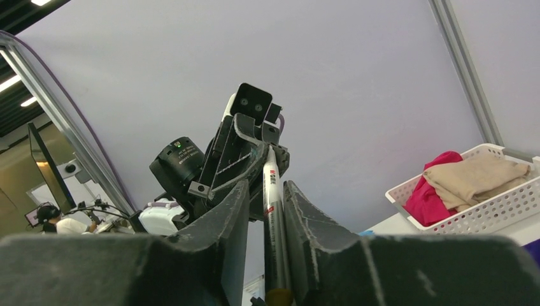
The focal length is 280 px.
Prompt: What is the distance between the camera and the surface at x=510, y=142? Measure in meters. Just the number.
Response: 0.766

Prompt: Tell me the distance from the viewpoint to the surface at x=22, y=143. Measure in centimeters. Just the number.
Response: 381.5

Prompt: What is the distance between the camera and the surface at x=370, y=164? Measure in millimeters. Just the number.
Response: 811

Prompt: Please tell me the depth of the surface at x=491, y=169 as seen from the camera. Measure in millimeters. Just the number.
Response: 615

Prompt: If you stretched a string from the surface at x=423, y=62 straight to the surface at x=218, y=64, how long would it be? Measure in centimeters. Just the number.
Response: 56.4

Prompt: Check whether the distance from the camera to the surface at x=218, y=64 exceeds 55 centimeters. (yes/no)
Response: Yes

